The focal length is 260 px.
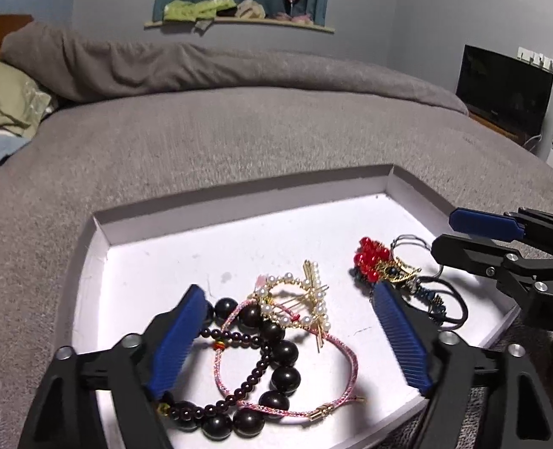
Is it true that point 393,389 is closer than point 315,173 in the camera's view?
Yes

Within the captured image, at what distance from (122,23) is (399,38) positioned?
2490 millimetres

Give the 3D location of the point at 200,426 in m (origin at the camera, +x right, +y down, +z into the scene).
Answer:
(-0.036, 0.093, 0.090)

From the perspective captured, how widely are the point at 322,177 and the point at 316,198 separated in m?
0.020

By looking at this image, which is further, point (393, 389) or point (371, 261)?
point (371, 261)

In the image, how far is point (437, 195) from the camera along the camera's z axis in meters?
0.210

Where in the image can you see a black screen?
(504, 86)

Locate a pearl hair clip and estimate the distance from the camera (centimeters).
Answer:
(291, 299), 16.1 centimeters

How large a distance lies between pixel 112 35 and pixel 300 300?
7.707 feet

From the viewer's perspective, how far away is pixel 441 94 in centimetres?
85.6

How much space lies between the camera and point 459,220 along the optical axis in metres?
0.156

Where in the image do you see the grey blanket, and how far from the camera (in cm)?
[249, 137], 37.6 cm

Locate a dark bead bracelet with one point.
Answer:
(280, 376)

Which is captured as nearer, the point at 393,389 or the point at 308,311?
the point at 393,389

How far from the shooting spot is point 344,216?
232 millimetres

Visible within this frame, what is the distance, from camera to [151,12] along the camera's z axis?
1349mm

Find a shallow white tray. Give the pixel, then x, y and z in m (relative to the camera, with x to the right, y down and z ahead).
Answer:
(155, 261), at (-0.090, 0.028, 0.179)

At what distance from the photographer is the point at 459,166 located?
35.4 centimetres

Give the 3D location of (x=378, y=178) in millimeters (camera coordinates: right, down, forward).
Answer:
(105, -48, 254)

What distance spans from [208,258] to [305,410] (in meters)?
0.122

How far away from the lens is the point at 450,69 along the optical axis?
1.457 meters

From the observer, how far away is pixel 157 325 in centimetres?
7.9

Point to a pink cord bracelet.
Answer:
[334,367]
